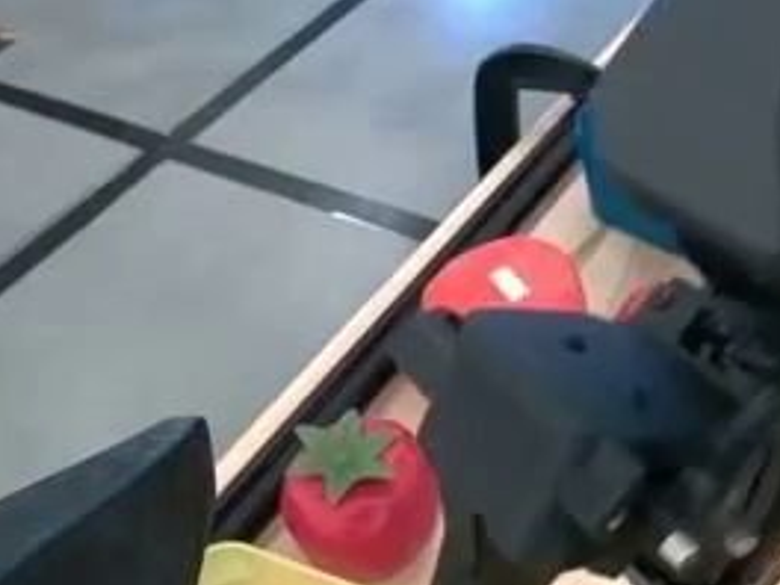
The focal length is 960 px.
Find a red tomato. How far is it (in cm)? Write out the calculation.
Location: (512, 273)
Opposite edges: (435, 277), (576, 273)
Size in the image = sqrt((576 - 435)^2 + (277 - 273)^2) = 141 px
Actual size ≈ 6.9 cm
Distance from the camera = focal length * actual size / size in the image = 960 * 6.9 / 141 = 47.0 cm
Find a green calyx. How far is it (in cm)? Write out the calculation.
Location: (341, 456)
Opposite edges: (299, 474), (379, 435)
Size in the image = sqrt((379 - 299)^2 + (474 - 435)^2) = 89 px
Actual size ≈ 3.6 cm
Distance from the camera = focal length * actual size / size in the image = 960 * 3.6 / 89 = 38.8 cm
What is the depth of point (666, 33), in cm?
16.6
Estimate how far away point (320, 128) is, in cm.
217.3
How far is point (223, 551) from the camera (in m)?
0.362
